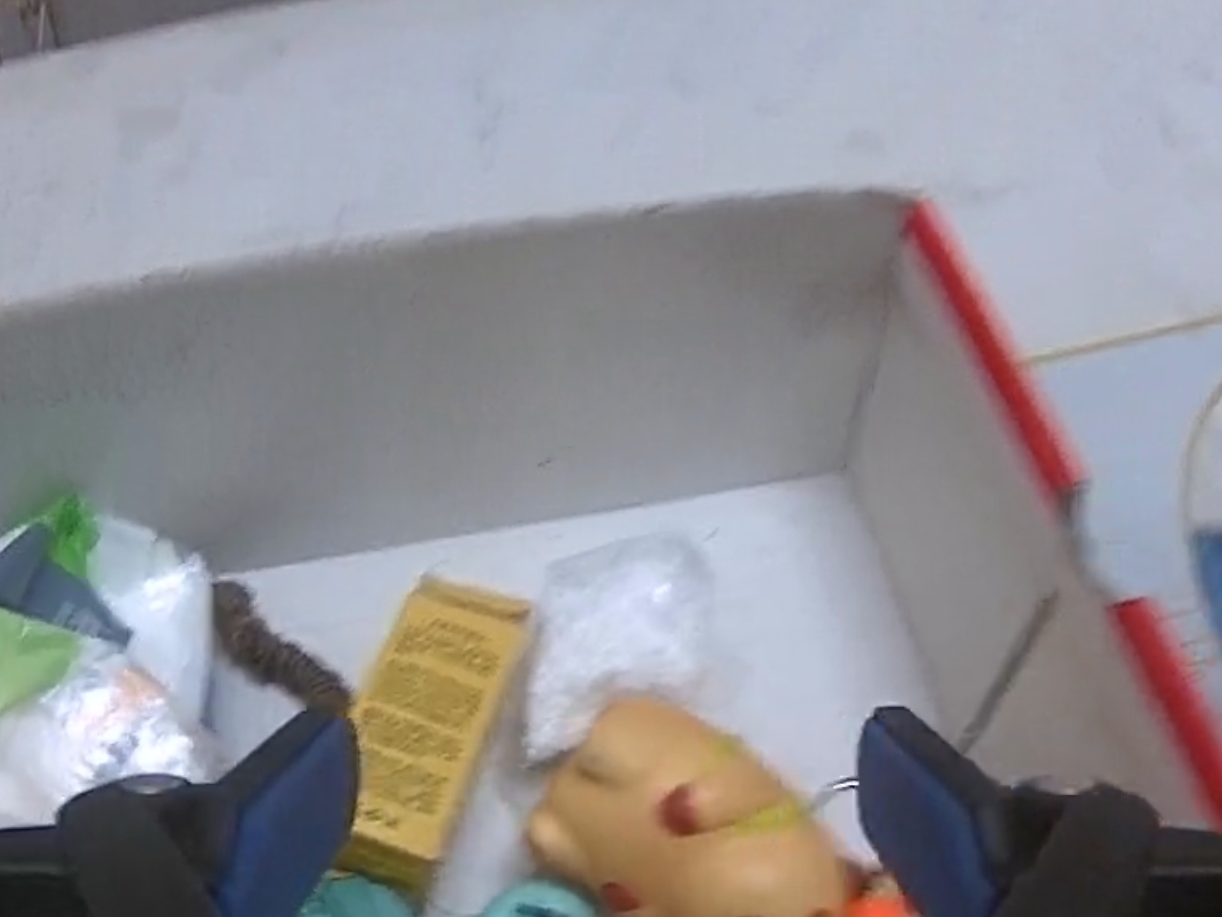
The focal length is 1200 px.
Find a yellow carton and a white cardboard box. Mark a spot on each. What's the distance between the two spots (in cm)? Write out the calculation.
Yellow carton: at (431, 700), depth ~ 26.3 cm
White cardboard box: at (787, 381), depth ~ 31.9 cm
Gap across the image ~ 11.5 cm
Depth gap = 31.9 - 26.3 = 5.6 cm
Straight-line distance = sqrt(gap across the image**2 + depth gap**2) = sqrt(11.5**2 + 5.6**2) = 12.8 cm
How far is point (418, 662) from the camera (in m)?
0.269
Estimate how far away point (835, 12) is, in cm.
53.8
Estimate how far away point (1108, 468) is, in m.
0.365
